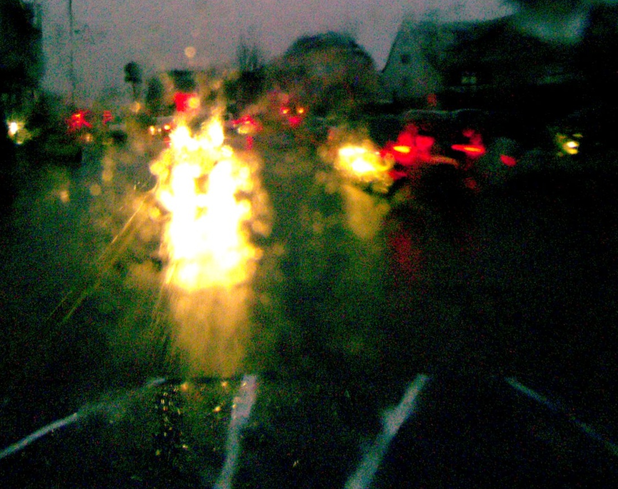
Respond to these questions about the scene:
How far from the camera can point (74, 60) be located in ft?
80.0

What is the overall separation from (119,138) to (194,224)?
23.2 metres

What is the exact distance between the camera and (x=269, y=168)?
1595 centimetres

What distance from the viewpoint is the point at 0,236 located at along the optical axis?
6.69 metres

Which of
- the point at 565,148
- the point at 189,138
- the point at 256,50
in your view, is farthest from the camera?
the point at 256,50

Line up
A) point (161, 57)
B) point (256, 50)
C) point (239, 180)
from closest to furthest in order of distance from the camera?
point (239, 180), point (256, 50), point (161, 57)

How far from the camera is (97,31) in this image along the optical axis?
24.4 m

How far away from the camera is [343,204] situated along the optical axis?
9.68 m

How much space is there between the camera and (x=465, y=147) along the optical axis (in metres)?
8.61

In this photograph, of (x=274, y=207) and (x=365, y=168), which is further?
(x=365, y=168)

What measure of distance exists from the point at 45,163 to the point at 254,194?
10.9 meters

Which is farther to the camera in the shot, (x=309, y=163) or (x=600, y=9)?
(x=309, y=163)

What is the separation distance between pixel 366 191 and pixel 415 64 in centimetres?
5673

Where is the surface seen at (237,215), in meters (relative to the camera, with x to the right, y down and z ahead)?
(-1.25, -0.48, 8.81)

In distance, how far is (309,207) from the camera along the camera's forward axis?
9.52 m

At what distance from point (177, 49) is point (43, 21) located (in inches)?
530

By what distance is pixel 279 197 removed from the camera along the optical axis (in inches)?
415

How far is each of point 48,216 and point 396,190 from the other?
19.1 ft

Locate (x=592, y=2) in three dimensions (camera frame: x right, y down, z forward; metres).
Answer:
(5.18, -4.37, 9.17)

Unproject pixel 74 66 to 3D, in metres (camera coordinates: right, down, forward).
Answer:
(-12.37, -9.06, 24.48)

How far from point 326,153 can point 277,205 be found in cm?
1336

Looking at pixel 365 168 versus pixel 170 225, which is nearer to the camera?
pixel 170 225

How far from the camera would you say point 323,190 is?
1129 cm
